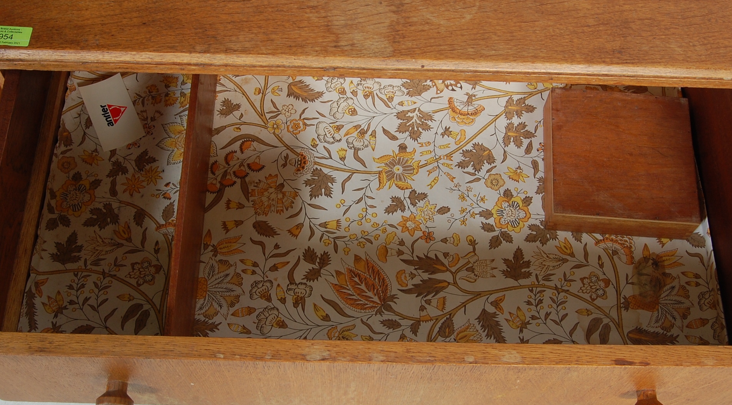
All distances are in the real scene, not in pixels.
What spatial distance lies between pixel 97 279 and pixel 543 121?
2.50 ft

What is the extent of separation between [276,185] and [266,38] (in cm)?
31

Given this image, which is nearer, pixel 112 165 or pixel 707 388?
pixel 707 388

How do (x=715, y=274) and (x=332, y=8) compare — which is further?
(x=715, y=274)

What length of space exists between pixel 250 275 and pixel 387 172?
28 centimetres

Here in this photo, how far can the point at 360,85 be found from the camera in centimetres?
117

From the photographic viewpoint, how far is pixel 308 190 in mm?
1081

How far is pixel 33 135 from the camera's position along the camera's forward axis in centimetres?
97

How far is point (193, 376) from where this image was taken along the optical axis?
0.80 meters

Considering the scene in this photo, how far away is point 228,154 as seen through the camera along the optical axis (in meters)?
1.10

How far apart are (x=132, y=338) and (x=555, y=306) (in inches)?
24.0

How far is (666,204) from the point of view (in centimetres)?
105

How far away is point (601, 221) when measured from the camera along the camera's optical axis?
1042mm

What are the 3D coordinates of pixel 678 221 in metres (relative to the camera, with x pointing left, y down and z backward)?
(-0.48, 0.03, -1.03)

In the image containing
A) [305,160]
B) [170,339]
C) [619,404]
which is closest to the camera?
[170,339]

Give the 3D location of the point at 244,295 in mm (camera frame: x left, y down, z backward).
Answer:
(182, 140, -1007)

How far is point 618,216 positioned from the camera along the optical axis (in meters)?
1.04

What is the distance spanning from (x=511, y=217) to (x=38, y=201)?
0.72 meters

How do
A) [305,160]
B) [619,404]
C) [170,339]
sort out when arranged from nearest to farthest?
1. [170,339]
2. [619,404]
3. [305,160]

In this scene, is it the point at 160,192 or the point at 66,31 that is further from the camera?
the point at 160,192

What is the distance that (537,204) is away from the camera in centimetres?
109

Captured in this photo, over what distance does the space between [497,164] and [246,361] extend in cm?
56

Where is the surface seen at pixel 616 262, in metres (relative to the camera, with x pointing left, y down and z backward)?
(-0.39, 0.09, -1.05)
